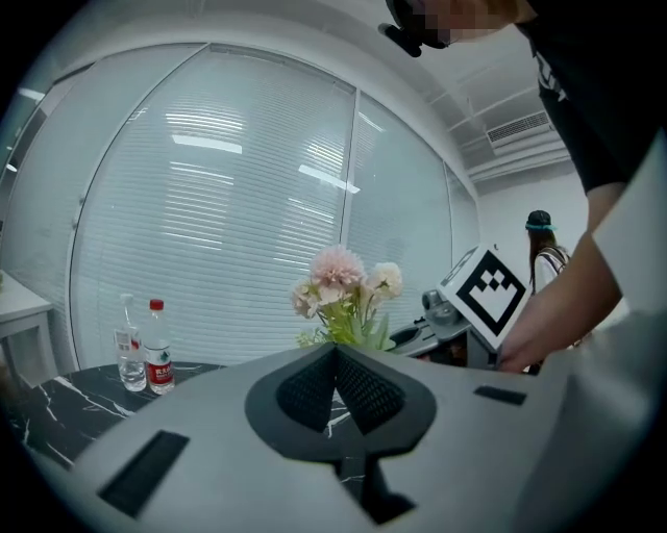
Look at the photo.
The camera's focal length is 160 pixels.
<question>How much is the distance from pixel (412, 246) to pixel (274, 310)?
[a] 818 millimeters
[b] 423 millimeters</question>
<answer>[a] 818 millimeters</answer>
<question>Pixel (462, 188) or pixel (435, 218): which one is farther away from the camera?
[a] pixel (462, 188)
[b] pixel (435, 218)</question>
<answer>[a] pixel (462, 188)</answer>
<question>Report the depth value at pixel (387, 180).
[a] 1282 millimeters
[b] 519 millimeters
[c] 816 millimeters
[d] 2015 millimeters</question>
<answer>[c] 816 millimeters</answer>
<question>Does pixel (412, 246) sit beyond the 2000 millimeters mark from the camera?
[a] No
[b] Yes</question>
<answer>[a] No</answer>
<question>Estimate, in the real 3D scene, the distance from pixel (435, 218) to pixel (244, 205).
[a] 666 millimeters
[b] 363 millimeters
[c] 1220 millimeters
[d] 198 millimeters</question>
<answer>[c] 1220 millimeters</answer>
